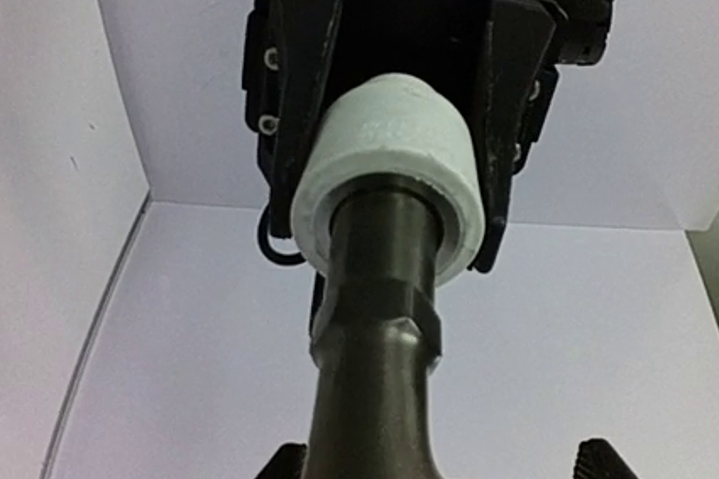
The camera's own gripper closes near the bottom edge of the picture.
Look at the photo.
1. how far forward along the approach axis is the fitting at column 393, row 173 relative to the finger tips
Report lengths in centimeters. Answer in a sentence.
In the gripper's forward direction, the gap from the tips to the fitting at column 393, row 173 measures 3.2 centimeters.
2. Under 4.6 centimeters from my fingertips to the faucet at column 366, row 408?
Yes
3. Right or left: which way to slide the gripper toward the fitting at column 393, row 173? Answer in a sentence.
Relative to my fingers, the fitting at column 393, row 173 is on my left.
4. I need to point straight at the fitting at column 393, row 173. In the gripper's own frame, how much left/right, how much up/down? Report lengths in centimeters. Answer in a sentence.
The in-plane displacement from the gripper axis to the fitting at column 393, row 173 amounts to 1.2 centimeters to the left and 4.1 centimeters up.
